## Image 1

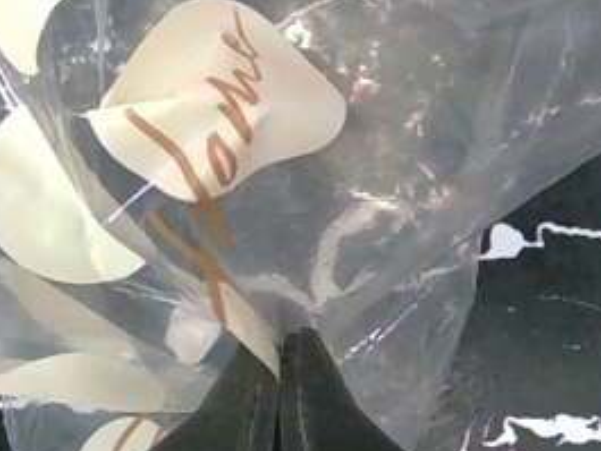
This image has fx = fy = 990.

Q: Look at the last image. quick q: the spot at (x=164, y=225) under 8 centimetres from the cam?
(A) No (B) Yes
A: (A) No
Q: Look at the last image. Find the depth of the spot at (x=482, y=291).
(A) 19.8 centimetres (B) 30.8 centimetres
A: (A) 19.8 centimetres
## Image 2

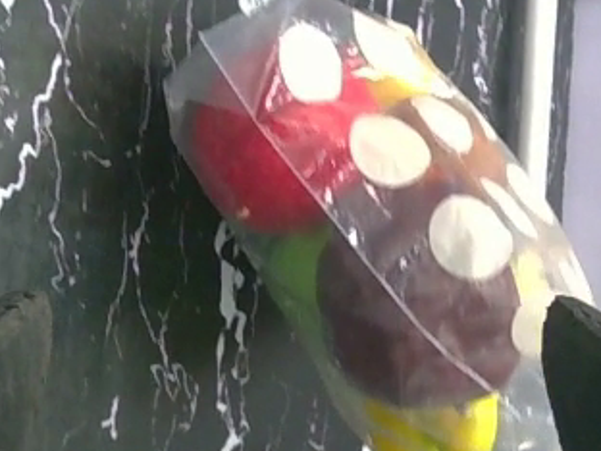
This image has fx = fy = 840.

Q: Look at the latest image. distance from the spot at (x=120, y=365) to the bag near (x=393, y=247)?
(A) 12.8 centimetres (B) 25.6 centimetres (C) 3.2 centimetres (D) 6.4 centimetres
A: (A) 12.8 centimetres
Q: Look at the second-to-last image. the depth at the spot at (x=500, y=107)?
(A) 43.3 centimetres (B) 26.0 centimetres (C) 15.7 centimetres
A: (C) 15.7 centimetres
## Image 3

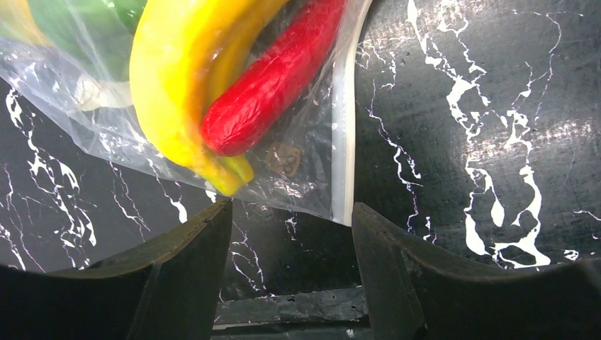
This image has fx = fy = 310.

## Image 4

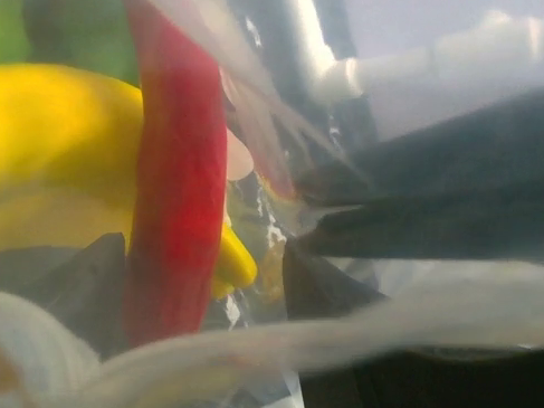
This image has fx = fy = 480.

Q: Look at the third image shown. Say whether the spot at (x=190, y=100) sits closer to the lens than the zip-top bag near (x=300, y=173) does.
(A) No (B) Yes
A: (B) Yes
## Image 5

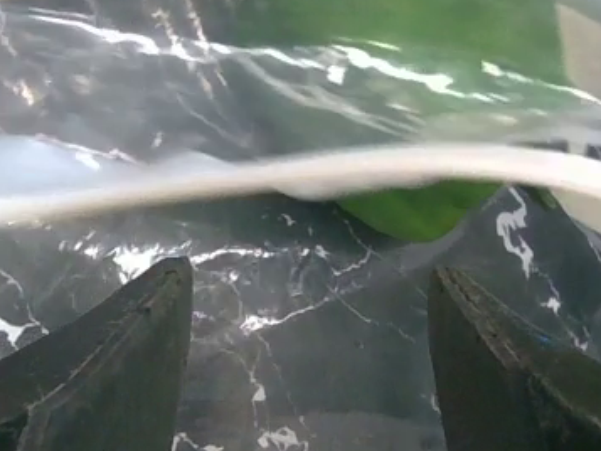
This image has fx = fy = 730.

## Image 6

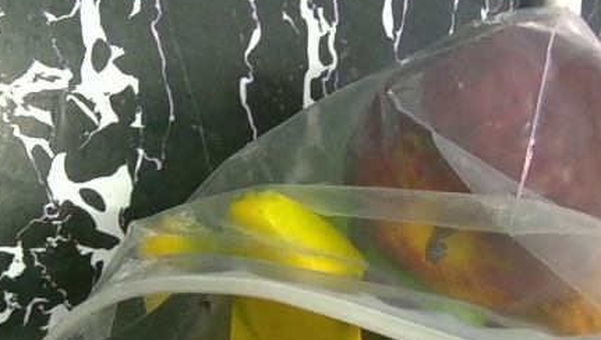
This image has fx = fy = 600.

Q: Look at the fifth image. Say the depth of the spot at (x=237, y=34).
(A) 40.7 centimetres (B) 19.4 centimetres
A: (B) 19.4 centimetres
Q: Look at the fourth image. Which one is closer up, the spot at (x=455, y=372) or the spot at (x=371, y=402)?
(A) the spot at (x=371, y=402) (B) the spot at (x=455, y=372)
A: (B) the spot at (x=455, y=372)
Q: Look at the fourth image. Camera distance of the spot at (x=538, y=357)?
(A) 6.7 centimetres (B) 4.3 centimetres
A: (B) 4.3 centimetres
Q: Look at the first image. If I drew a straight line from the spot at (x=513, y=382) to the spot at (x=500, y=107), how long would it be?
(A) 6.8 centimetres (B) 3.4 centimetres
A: (A) 6.8 centimetres
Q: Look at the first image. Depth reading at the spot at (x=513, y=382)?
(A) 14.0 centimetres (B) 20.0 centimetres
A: (B) 20.0 centimetres
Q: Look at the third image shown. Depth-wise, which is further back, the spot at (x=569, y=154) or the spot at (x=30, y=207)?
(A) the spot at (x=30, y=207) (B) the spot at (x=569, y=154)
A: (A) the spot at (x=30, y=207)
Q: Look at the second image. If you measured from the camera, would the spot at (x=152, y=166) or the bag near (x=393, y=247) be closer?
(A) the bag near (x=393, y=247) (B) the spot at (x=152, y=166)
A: (A) the bag near (x=393, y=247)
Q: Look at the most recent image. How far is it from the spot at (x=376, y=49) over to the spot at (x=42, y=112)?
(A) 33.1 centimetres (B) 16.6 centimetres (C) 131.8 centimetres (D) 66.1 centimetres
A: (B) 16.6 centimetres
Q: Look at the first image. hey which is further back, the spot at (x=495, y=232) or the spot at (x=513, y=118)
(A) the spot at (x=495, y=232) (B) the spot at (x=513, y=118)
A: (A) the spot at (x=495, y=232)
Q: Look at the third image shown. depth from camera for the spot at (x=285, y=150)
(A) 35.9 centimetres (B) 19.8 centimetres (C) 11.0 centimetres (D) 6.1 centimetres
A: (B) 19.8 centimetres
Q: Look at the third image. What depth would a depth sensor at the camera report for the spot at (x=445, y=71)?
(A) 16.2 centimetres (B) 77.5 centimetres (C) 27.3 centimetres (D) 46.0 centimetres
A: (A) 16.2 centimetres
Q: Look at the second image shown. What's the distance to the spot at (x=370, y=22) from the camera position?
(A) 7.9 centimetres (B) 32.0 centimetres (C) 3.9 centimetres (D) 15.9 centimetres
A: (B) 32.0 centimetres
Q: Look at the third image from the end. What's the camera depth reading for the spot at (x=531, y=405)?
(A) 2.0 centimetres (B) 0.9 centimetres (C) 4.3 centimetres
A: (C) 4.3 centimetres
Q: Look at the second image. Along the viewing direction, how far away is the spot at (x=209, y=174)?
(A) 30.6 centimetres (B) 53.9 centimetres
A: (A) 30.6 centimetres
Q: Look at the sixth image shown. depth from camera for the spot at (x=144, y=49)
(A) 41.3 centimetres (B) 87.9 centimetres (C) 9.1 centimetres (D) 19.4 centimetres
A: (D) 19.4 centimetres
